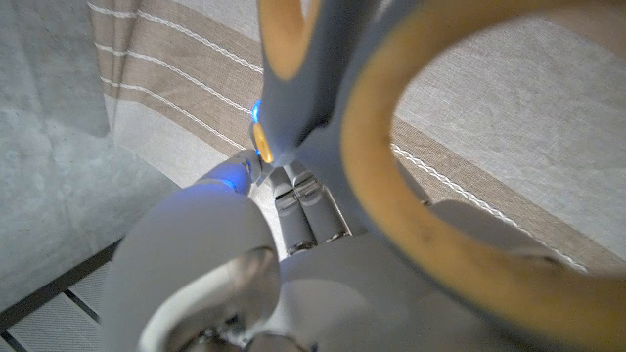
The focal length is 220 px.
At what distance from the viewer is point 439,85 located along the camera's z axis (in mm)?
420

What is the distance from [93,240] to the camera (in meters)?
1.119

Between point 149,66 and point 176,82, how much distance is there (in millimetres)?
108

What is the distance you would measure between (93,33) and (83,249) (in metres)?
0.952

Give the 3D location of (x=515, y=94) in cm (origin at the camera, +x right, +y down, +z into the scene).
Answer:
(36.5, -14.1, 38.3)

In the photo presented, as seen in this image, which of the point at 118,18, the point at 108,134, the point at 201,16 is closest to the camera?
the point at 201,16

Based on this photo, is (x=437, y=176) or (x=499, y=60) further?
(x=437, y=176)

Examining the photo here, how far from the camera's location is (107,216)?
1115 mm

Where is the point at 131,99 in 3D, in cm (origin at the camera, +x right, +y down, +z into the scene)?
(-62.0, -26.5, 76.4)

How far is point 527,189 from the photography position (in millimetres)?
423

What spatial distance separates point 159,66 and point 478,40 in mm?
804

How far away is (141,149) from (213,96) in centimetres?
45.6

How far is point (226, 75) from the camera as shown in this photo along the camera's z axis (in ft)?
1.936

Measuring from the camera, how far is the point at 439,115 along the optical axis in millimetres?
438

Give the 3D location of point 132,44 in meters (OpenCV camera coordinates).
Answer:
(-0.536, -0.384, 0.665)

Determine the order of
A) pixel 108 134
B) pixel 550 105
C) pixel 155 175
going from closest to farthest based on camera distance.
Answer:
pixel 550 105, pixel 108 134, pixel 155 175

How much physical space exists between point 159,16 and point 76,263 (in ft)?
4.016

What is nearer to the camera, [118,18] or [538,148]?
[538,148]

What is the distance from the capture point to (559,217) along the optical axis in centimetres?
41.8

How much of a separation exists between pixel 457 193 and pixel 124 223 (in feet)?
5.203

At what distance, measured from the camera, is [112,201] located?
1.100m

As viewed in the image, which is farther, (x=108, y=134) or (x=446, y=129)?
(x=108, y=134)

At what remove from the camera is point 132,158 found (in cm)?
107.7
